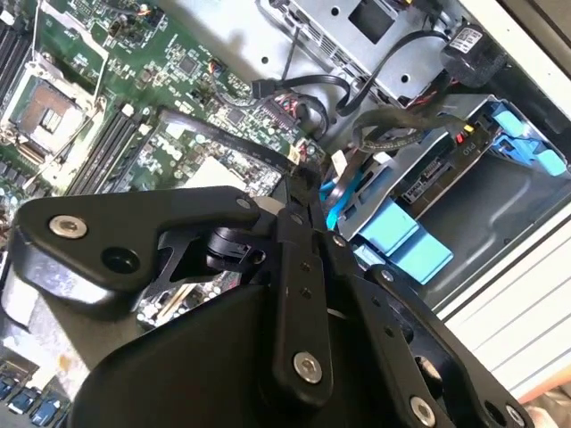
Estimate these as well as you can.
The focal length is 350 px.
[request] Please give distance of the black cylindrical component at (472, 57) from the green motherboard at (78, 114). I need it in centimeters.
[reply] 31.7 centimeters
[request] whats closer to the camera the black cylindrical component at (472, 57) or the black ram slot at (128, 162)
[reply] the black cylindrical component
